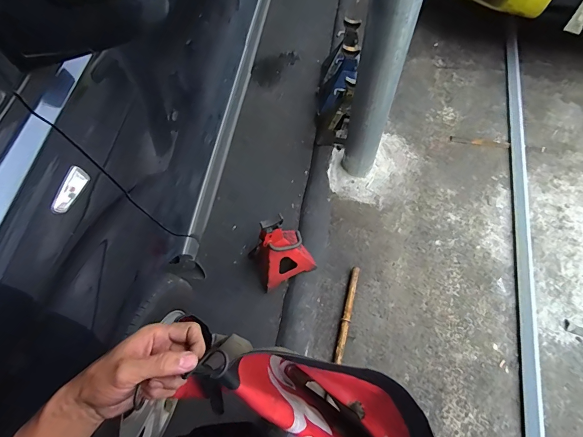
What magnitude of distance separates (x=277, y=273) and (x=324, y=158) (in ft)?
2.415

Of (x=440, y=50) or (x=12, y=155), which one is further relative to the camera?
(x=440, y=50)

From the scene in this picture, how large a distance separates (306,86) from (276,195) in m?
0.858

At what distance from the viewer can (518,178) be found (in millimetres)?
1820

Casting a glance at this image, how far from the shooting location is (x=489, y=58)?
2.188 meters

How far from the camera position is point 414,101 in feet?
6.977

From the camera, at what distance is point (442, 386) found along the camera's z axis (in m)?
1.405

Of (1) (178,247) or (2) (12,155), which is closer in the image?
(2) (12,155)

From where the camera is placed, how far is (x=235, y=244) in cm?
169.1

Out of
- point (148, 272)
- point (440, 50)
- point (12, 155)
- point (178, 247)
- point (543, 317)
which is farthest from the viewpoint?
point (440, 50)

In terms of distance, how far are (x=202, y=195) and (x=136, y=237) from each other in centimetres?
32.1

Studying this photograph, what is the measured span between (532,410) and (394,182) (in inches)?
44.28

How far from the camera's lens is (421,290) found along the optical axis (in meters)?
1.595

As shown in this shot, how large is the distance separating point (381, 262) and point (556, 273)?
78.9cm

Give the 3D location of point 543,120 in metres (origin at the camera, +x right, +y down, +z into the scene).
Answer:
(1.423, -0.557, 1.955)

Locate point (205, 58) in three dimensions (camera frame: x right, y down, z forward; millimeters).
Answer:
(-329, -610, 1325)

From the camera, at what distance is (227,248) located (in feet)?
5.506

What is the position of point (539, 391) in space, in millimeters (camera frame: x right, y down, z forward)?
(974, 679, 1363)

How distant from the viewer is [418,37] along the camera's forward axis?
2303 millimetres

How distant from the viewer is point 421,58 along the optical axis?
2.254 meters

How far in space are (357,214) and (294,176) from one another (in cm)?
39.5

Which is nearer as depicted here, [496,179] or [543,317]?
[543,317]

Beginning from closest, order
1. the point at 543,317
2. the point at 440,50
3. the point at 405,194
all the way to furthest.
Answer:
1. the point at 543,317
2. the point at 405,194
3. the point at 440,50
